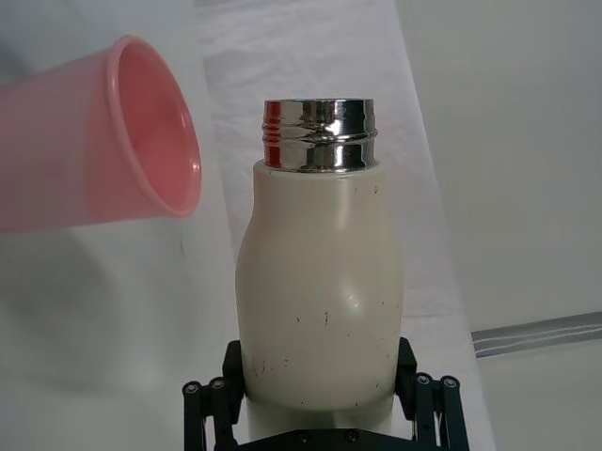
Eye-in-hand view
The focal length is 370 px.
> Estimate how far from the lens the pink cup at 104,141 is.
4.4 in
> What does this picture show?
A black gripper holds an open cream-coloured bottle with a shiny metal neck, next to a pink cup on a pale surface.
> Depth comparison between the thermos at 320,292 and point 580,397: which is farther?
point 580,397
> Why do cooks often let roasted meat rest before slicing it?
Resting helps the meat keep more of its juices when it is cut.
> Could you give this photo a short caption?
Gripper holding a cream bottle
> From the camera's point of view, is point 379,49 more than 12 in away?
yes
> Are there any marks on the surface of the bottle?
Yes, its cream surface has a few small dark specks and scratches.
